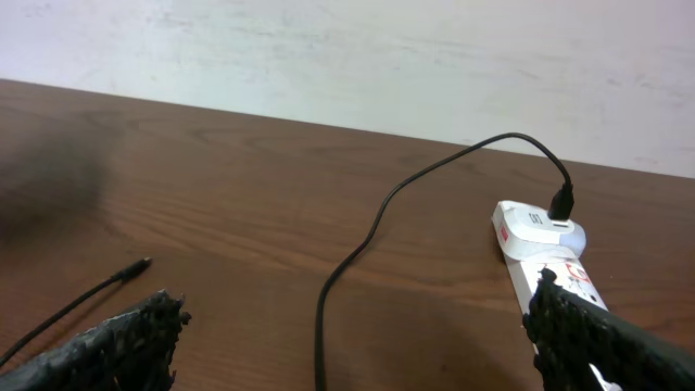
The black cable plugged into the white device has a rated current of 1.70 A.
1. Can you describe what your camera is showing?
Between your two dark, rough-textured gripper fingers is a brown wood-grain surface with a black cable plugged into a white device on the right, a loose cable end on the left, and a pale wall behind.
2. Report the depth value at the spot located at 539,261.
0.314 m from the camera.
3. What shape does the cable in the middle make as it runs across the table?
A curved S shape
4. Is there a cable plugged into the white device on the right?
Yes, a black cable is plugged into the top of it.
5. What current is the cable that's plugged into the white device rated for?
1.70 A
